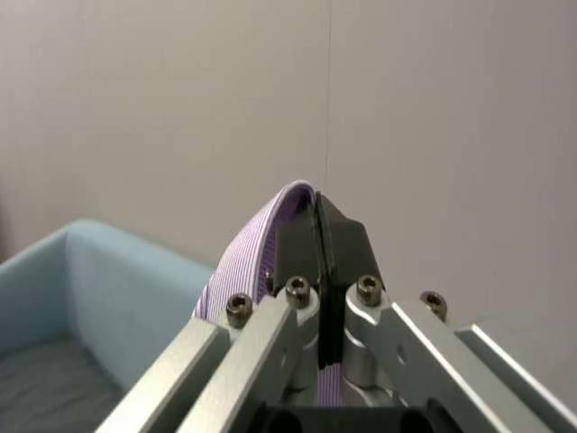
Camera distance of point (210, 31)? 73.5 cm
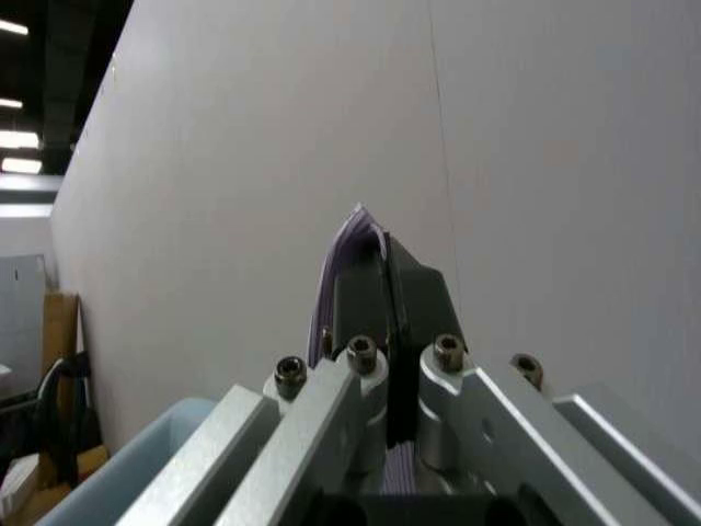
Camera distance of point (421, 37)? 58.0 cm
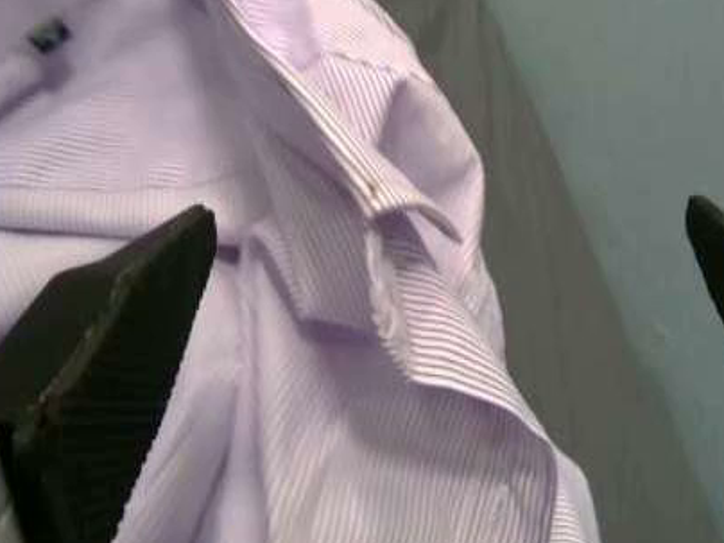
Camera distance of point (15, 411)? 7.3 cm
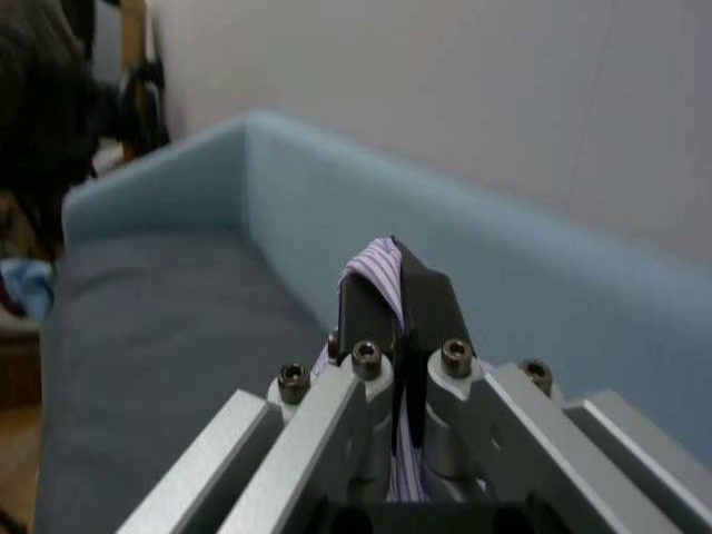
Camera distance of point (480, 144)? 66.1 cm
